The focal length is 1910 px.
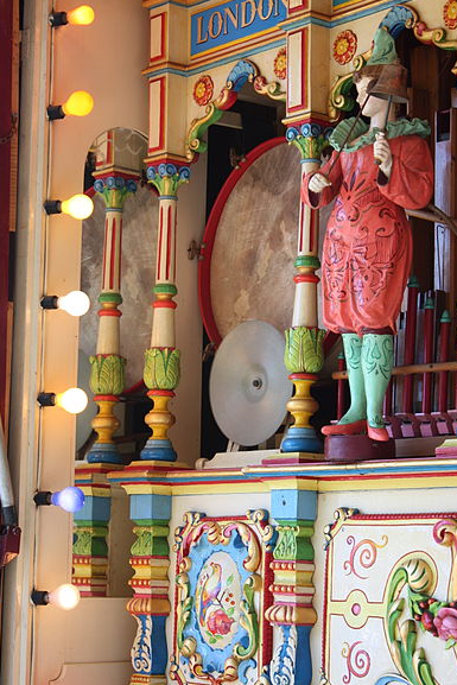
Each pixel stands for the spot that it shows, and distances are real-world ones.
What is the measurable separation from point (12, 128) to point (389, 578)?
208cm

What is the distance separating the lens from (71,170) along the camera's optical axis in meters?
7.01

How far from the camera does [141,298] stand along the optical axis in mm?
8158

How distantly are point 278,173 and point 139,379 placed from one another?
1090 millimetres

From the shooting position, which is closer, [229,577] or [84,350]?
[229,577]

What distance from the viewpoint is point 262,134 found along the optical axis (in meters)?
8.25

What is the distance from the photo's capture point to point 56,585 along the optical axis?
675 centimetres

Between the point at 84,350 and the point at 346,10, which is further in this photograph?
the point at 84,350

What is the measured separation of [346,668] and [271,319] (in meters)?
1.68

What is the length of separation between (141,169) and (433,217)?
1.98m

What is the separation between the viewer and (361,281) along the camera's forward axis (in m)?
6.28

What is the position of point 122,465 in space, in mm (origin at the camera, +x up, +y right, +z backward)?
(-491, -420, -7600)

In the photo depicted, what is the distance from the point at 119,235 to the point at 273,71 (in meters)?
1.09

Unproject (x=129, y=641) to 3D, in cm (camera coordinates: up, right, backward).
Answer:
(-115, -38, -738)

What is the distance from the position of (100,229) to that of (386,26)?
7.04 ft

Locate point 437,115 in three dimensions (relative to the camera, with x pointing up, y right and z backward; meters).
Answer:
(0.82, 0.76, -6.92)

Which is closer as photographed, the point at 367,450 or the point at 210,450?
the point at 367,450

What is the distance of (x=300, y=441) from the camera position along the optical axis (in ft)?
21.8

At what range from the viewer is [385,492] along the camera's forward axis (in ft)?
20.3

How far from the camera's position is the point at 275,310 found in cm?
744

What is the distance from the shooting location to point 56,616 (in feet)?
22.4
